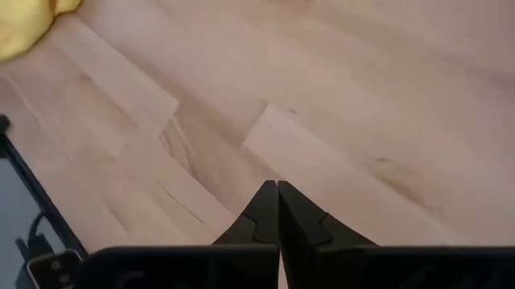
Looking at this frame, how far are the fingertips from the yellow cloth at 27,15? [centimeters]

41.8

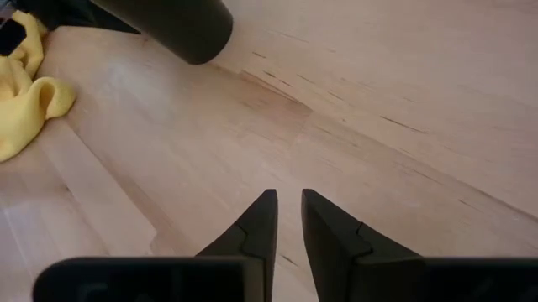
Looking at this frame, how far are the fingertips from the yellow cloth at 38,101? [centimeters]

35.4

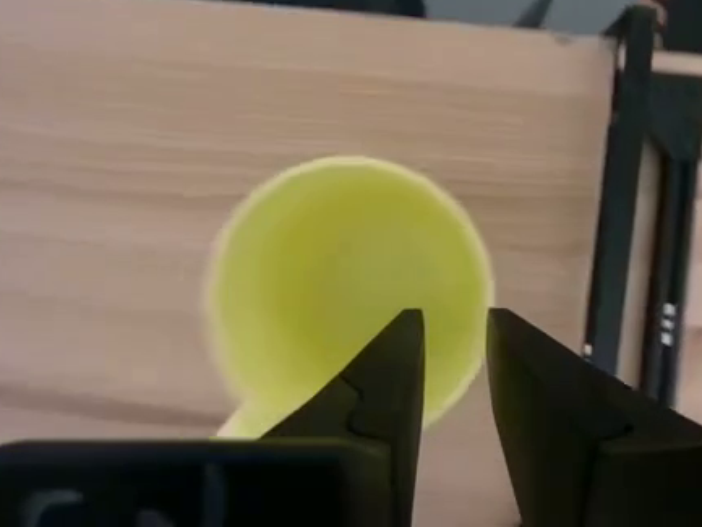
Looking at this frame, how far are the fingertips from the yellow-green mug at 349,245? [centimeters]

7.7

